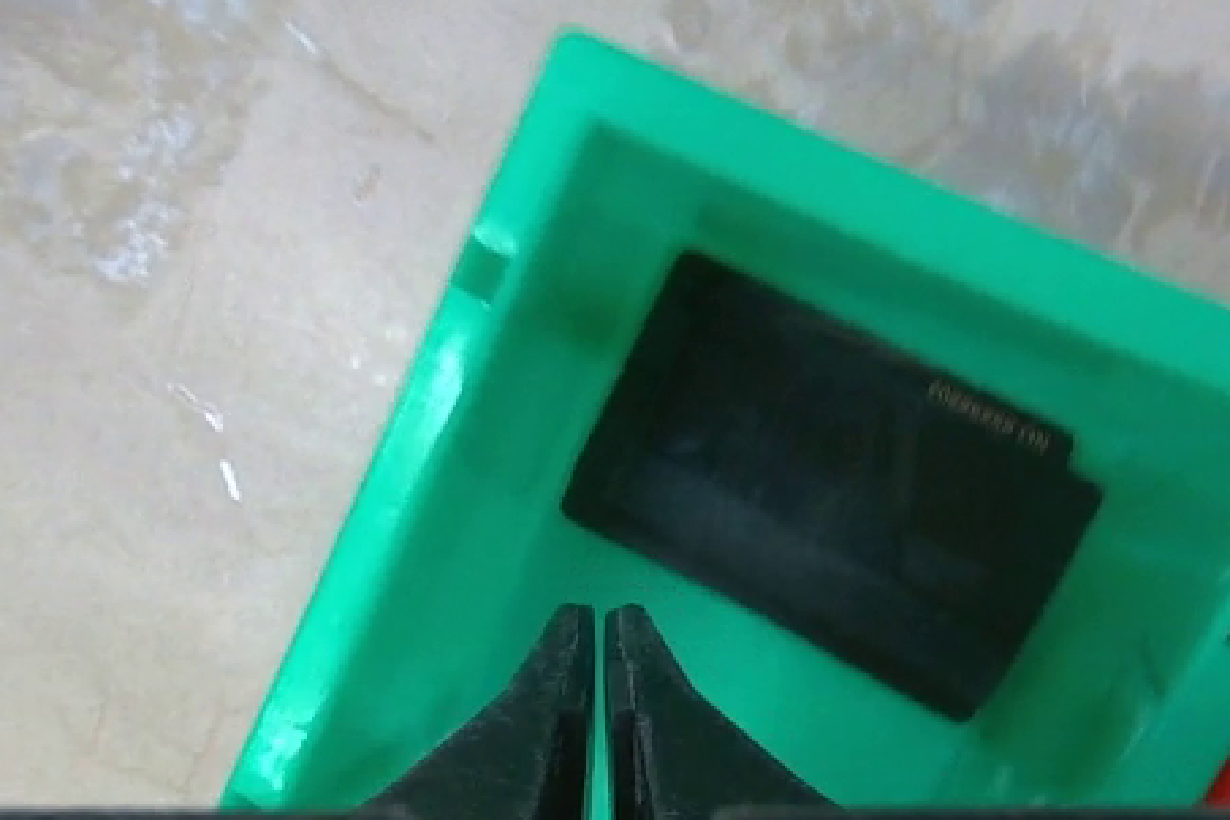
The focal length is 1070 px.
How broad is the dark card at (834, 487)? 2 in
Need the dark card at (834, 487)'s length. 4 in
between the green bin at (433, 487) and the dark card at (834, 487) which is further from camera The dark card
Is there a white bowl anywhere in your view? No, there is no white bowl in view.
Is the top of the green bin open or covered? The top of the green bin is open.
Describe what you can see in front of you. A green bin sits on a worn, pale grey-beige surface, with a flat, dark, roughly rectangular object lying inside it. The object has a notch at one corner and small faint lettering along one edge. My two dark gripper fingers show at the bottom, and a bit of something red is at the lower right.
